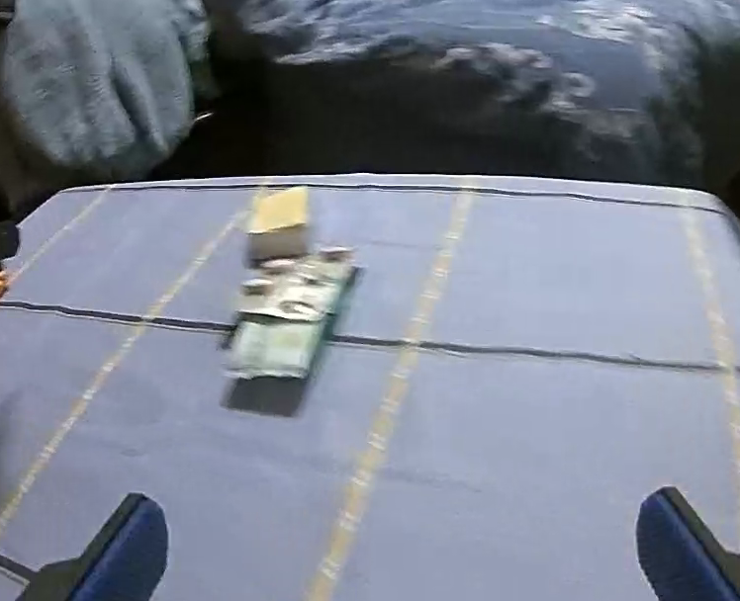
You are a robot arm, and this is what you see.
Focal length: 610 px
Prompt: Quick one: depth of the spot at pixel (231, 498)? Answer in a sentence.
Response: Relative to the camera, the spot at pixel (231, 498) sits at a depth of 0.237 m.

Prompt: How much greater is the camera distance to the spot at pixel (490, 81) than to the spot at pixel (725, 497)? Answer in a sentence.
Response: Behind the spot at pixel (725, 497), at a greater camera distance, sits the spot at pixel (490, 81), by 0.372 m.

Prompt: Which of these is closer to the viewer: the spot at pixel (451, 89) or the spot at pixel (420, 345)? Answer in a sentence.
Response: Of the spot at pixel (451, 89) and the spot at pixel (420, 345), the camera is closer to the spot at pixel (420, 345).

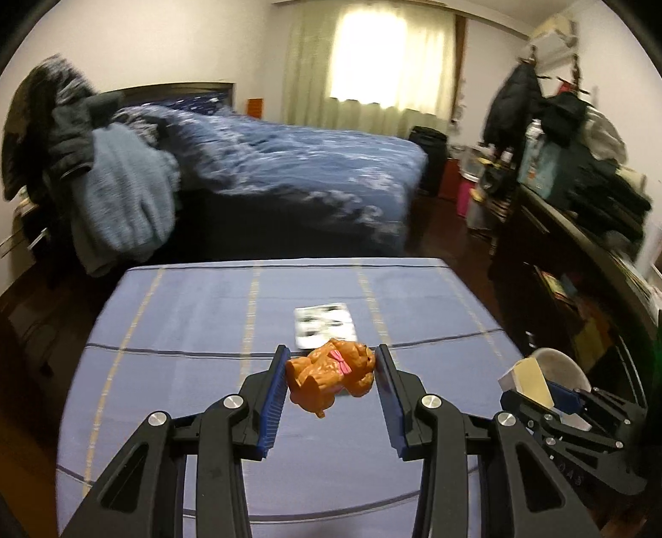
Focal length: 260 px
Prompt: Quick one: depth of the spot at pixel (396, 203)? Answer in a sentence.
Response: Relative to the camera, the spot at pixel (396, 203) sits at a depth of 0.605 m.

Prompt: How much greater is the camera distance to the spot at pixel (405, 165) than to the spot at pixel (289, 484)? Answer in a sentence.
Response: Behind the spot at pixel (289, 484), at a greater camera distance, sits the spot at pixel (405, 165), by 0.693 m.

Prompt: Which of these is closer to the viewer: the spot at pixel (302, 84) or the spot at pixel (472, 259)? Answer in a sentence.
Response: Of the spot at pixel (302, 84) and the spot at pixel (472, 259), the camera is closer to the spot at pixel (472, 259).

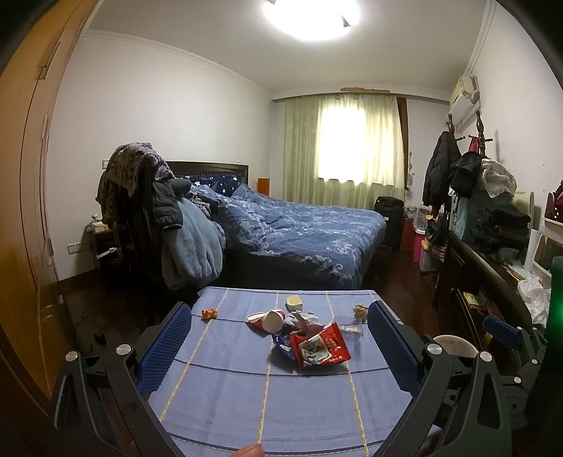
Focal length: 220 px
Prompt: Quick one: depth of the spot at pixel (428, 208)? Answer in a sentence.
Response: Relative to the camera, the spot at pixel (428, 208) sits at a depth of 2.162 m.

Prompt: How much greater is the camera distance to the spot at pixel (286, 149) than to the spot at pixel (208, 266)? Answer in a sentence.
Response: Behind the spot at pixel (208, 266), at a greater camera distance, sits the spot at pixel (286, 149), by 2.810 m.

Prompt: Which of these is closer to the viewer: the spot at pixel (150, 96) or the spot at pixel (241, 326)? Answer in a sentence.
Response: Of the spot at pixel (150, 96) and the spot at pixel (241, 326), the camera is closer to the spot at pixel (241, 326).

